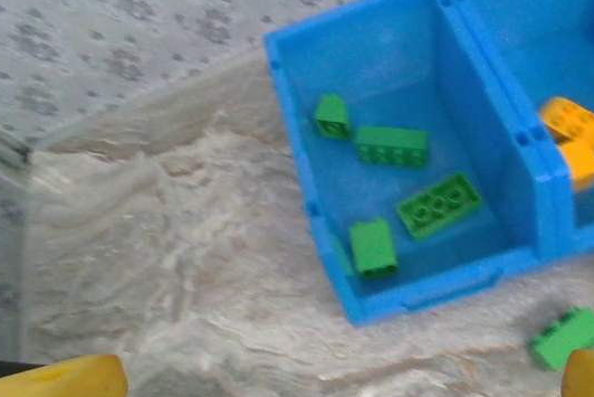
**Question:** What's the camera depth reading for the small green plastic brick @ (452, 199), in cm? Format: JSON
**Answer:** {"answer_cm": 37.5}

**Question:** How far should the jaws open to grab the small green plastic brick @ (452, 199), in cm? Format: JSON
**Answer:** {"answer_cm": 3.6}

**Question:** I'm curious how long the small green plastic brick @ (452, 199) is. Answer in cm. Format: JSON
**Answer:** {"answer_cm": 6.4}

